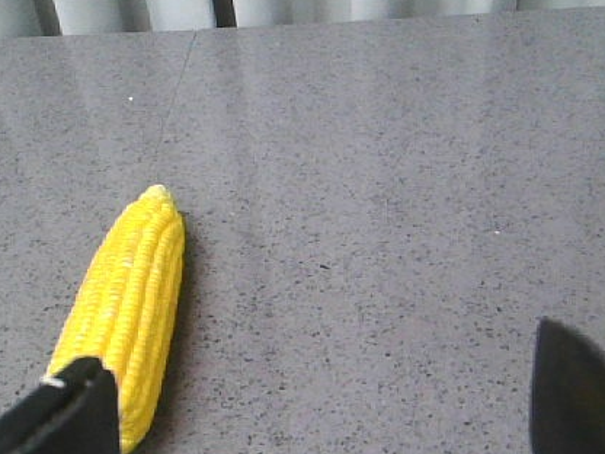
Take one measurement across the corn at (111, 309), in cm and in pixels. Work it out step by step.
Real size ≈ 4.7 cm
Edge pixels: (76, 298), (172, 330)
Apparent size = √((172 - 76)² + (330 - 298)²) = 101 px
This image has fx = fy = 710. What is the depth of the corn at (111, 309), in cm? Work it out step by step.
Distance = focal length × real size / apparent size = 710 × 4.7 / 101 = 33.0 cm
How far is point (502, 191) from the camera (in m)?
0.462
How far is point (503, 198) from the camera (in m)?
0.456
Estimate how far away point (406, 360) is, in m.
0.355
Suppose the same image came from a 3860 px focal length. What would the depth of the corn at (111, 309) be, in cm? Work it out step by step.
Distance = focal length × real size / apparent size = 3860 × 4.7 / 101 = 179.6 cm
